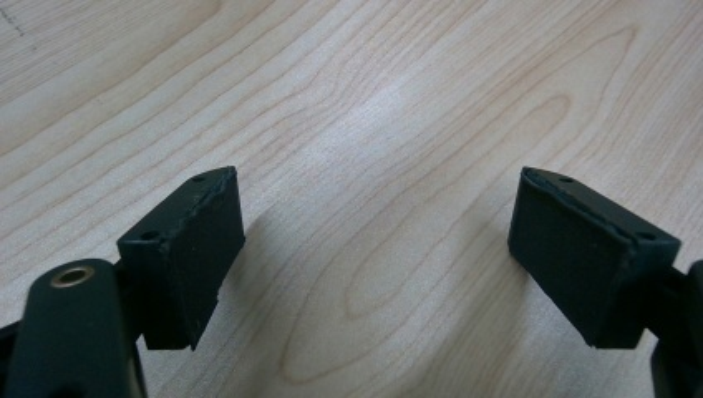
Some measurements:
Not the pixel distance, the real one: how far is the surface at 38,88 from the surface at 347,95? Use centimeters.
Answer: 10.9
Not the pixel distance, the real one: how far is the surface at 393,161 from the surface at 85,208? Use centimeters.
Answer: 9.5
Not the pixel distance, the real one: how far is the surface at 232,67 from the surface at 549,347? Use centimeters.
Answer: 13.3
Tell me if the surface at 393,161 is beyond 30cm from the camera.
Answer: No
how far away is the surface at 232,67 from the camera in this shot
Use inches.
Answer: 5.1
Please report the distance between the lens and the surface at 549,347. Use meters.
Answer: 0.091
